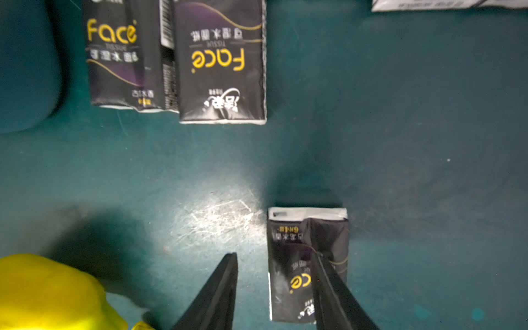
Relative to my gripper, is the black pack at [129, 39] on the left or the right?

Left

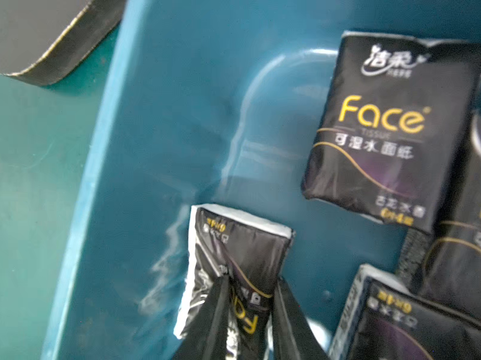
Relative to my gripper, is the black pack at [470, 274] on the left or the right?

Right

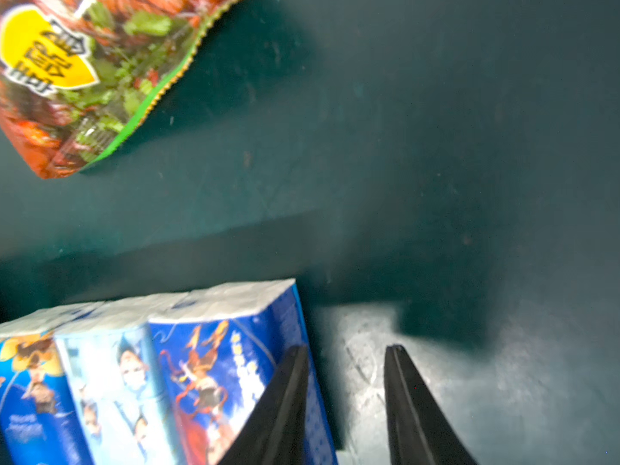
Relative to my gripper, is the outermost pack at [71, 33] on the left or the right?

Left

